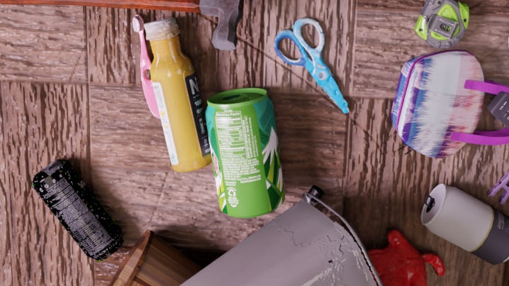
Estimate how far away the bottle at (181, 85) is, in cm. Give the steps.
Endpoints: (160, 19), (195, 170)
Real span ≈ 19.1 cm
Apparent span = sqrt((195 - 160)^2 + (170 - 19)^2) = 155 px
Focal length ≈ 650 px
Depth = focal length * real span / apparent span = 650 * 19.1 / 155 = 80.1 cm
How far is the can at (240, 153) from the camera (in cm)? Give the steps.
Endpoints: (236, 88), (254, 217)
Real span ≈ 16.0 cm
Apparent span = sqrt((254 - 236)^2 + (217 - 88)^2) = 130 px
Depth = focal length * real span / apparent span = 650 * 16.0 / 130 = 80.0 cm
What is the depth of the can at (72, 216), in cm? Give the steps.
Endpoints: (45, 167), (111, 253)
Real span ≈ 14.0 cm
Apparent span = sqrt((111 - 45)^2 + (253 - 167)^2) = 108 px
Depth = focal length * real span / apparent span = 650 * 14.0 / 108 = 84.3 cm
